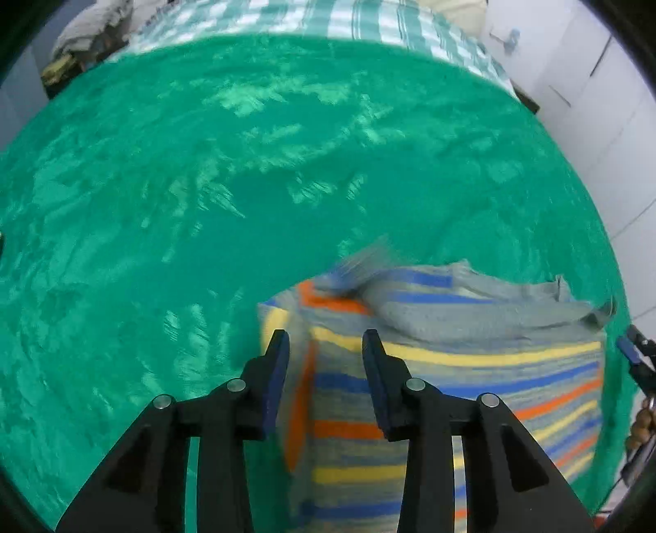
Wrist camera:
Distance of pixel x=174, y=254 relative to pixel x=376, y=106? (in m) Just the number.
0.267
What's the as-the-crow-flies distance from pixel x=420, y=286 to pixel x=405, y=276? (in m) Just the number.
0.012
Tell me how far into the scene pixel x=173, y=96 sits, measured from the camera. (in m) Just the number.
0.223
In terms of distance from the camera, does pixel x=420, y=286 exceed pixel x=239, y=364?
Yes
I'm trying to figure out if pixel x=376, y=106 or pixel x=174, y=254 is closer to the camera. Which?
pixel x=174, y=254
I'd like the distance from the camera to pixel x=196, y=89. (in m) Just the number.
0.233
